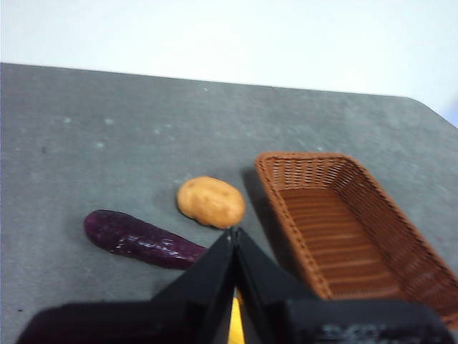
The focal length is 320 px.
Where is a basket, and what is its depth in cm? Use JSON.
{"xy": [343, 223], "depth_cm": 50.4}
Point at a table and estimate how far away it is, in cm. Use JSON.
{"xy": [106, 143], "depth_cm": 52.0}
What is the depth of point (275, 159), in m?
0.498
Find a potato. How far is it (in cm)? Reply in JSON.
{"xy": [210, 201], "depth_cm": 40.9}
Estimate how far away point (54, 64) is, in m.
0.660
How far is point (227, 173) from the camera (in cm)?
54.0
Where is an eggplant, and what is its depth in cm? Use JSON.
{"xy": [139, 239], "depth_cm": 36.1}
